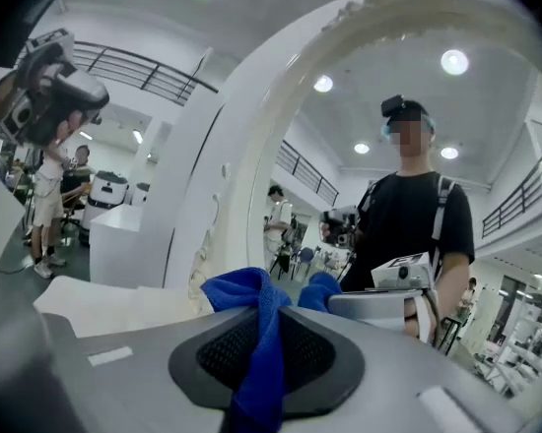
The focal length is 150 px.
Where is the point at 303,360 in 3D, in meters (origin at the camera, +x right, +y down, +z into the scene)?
(0.019, 0.083, 0.063)

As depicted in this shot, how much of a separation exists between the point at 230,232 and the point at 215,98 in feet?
4.138

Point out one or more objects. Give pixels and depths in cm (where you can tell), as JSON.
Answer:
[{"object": "mirror", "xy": [398, 154]}, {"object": "cloth", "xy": [257, 354], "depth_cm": 7.3}]

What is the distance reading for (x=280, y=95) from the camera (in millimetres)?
247

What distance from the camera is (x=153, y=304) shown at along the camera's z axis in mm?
244

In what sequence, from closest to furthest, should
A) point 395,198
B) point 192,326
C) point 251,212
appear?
point 192,326 → point 251,212 → point 395,198

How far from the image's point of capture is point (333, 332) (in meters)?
0.058

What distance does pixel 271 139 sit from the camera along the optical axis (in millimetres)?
262

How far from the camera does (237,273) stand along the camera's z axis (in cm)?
11.4

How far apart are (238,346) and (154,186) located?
1.172m

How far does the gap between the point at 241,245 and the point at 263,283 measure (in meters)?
0.110

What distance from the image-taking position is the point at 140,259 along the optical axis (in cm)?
85.0

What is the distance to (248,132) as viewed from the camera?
0.261 meters

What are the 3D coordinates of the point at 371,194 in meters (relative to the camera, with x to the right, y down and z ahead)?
(0.435, -0.104, 0.585)

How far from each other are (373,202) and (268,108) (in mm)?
531

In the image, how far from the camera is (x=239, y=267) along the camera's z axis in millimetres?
193

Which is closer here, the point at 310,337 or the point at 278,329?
the point at 310,337

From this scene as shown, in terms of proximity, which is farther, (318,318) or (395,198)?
(395,198)
